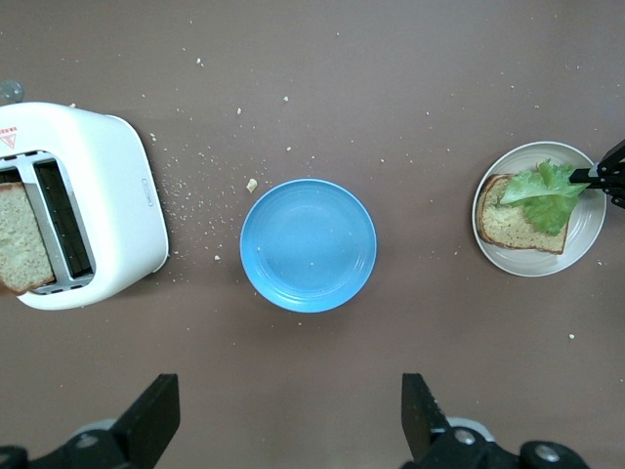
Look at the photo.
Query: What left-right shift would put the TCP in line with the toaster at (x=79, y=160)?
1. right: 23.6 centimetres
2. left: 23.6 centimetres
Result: 2
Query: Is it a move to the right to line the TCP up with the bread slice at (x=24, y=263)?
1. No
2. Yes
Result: 1
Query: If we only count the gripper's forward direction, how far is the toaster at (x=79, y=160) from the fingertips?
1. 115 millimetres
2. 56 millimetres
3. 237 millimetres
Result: 3
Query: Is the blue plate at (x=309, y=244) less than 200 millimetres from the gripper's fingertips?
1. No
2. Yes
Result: 1
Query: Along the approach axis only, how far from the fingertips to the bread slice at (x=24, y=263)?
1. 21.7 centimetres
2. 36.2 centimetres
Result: 1
